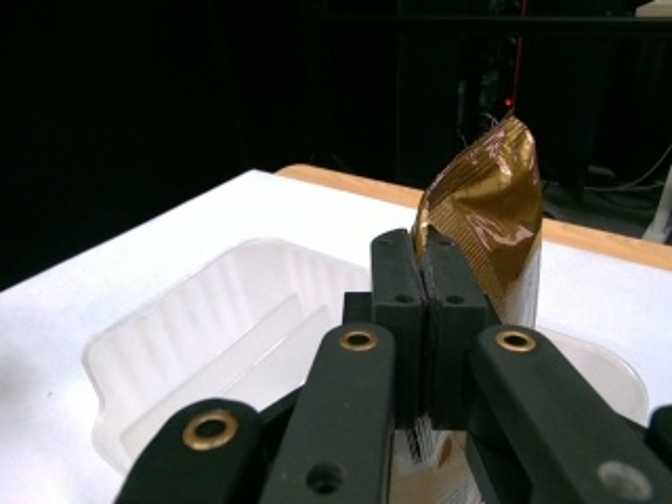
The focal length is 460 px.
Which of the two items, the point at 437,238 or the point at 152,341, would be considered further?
the point at 152,341

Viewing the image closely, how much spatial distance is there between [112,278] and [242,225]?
13.7 centimetres

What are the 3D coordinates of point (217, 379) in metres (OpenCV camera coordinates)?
(-0.071, 0.077, 0.281)

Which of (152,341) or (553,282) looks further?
(553,282)

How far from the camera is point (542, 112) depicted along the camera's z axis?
163.2 centimetres

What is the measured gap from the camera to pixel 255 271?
0.969 ft

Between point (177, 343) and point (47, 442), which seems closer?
point (177, 343)

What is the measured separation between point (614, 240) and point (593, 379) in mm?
299

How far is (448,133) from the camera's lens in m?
1.505

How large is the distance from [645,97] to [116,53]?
5.312 ft

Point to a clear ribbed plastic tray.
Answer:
(200, 337)

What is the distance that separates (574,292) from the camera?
35.1 cm

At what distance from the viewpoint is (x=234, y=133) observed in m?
1.338

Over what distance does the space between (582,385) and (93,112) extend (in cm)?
118.6

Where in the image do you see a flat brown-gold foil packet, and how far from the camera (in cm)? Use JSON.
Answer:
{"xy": [488, 215], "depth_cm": 11.8}

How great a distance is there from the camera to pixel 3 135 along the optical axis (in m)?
0.940

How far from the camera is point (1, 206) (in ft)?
3.195

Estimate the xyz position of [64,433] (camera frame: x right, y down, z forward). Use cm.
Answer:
(-17.5, 11.7, 30.7)

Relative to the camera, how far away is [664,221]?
136.7 centimetres
